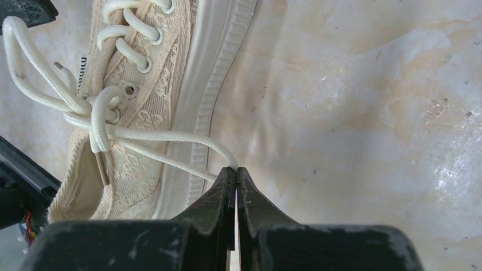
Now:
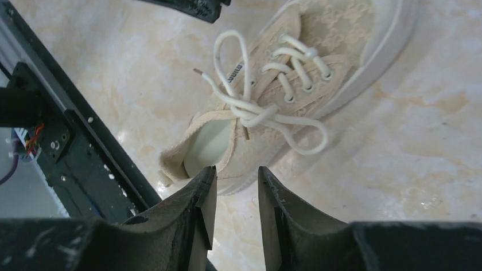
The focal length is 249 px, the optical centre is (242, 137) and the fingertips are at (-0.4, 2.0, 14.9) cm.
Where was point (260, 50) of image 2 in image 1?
[97, 23]
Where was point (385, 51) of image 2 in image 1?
out of view
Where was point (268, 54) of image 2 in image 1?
[102, 22]
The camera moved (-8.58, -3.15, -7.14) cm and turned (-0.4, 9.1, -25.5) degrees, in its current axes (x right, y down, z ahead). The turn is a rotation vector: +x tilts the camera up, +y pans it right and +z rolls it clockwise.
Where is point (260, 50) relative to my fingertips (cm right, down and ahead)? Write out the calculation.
In image 1: (97, 23)
Lens distortion: small
With the camera's turn undone = (97, 23) rotated by (0.4, -9.1, 25.5) degrees = (113, -56)
Parallax in x = 113 - 260 = -147 px
Pixels from centre = 113 - 242 = -129 px
Depth = (focal length * move right - pixels from centre * move ahead) / parallax = (249 * (-8.58) - (-129) * (-7.14)) / (-147) = (-2136.42 - 921.06) / (-147) = -3057.48 / (-147) = 20.8 cm
Right of the camera = (x - centre x) * depth / focal length = (260 - 242) * 20.8 / 249 = 1.5 cm
Down from the camera = (y - centre y) * depth / focal length = (50 - 137) * 20.8 / 249 = -7.3 cm
From the fingertips = (right, down, depth) - fingertips = (1.5, -7.3, 20.8) - (-0.4, 2.0, 14.9) = (1.9, -9.3, 5.9) cm
Between the fingers? no
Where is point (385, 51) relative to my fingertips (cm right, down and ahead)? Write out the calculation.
In image 1: out of view, so can't triangulate
Depth ≈ 17.9 cm
Right of the camera ≈ 10.5 cm
Down from the camera ≈ -6.2 cm
From the fingertips = (right, down, depth) - fingertips = (10.5, -6.2, 17.9) - (-0.4, 2.0, 14.9) = (10.9, -8.2, 3.0) cm
Between the fingers? no
